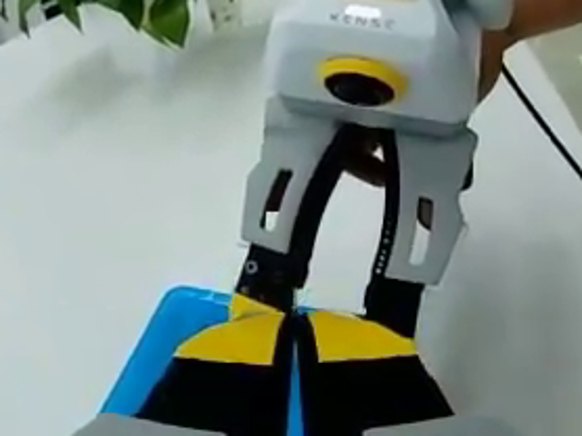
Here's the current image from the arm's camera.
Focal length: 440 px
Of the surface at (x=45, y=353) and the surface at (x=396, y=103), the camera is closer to the surface at (x=396, y=103).
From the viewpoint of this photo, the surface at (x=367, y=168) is 0.201 m away.
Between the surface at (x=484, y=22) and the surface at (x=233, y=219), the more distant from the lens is the surface at (x=233, y=219).
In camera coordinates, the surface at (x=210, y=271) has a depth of 0.333 m.
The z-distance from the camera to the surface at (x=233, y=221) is 0.376 m.
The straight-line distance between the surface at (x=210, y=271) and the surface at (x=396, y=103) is 0.229 m.
